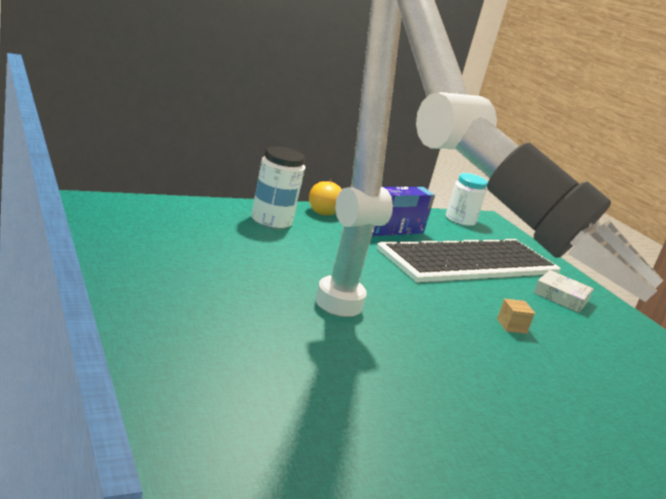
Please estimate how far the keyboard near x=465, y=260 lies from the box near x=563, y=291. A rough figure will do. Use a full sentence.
The distance from the keyboard near x=465, y=260 to the box near x=563, y=291 is 0.2 meters.
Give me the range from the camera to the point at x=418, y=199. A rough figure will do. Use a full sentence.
The point at x=418, y=199 appears at a camera distance of 1.4 meters.
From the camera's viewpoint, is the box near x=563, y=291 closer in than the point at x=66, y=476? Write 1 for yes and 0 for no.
0
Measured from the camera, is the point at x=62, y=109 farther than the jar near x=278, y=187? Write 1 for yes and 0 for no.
1
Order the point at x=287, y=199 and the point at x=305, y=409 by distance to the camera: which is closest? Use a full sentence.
Between the point at x=287, y=199 and the point at x=305, y=409, the one that comes first in depth is the point at x=305, y=409.
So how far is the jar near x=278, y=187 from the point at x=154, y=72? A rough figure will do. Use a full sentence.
The direct distance between the jar near x=278, y=187 and the point at x=154, y=72 works out to 0.5 meters.
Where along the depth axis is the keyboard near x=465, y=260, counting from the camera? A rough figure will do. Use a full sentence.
The distance from the camera to the keyboard near x=465, y=260 is 1.3 meters.
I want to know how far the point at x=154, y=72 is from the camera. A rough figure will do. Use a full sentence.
From where the picture was taken, the point at x=154, y=72 is about 1.5 meters away.
